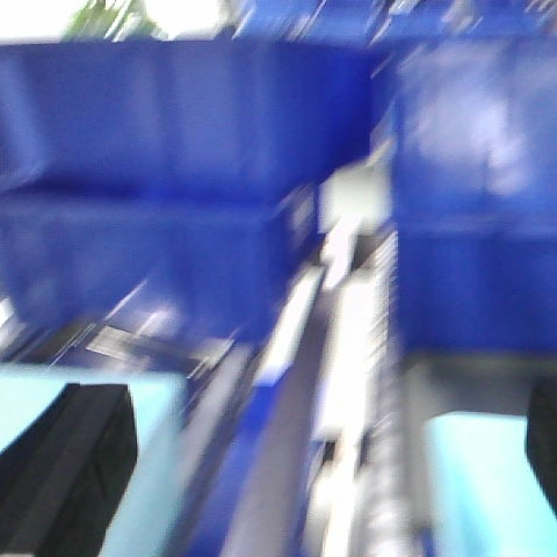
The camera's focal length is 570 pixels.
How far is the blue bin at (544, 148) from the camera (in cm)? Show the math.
True size ~ 31.1 cm
Opposite edges: (544, 38), (544, 352)
Size in the image = 352 - 38 = 314 px
Depth = focal length * true size / size in the image = 570 * 31.1 / 314 = 56.5 cm
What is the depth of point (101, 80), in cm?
60.6
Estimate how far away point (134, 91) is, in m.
0.600
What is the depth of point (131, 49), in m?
0.574
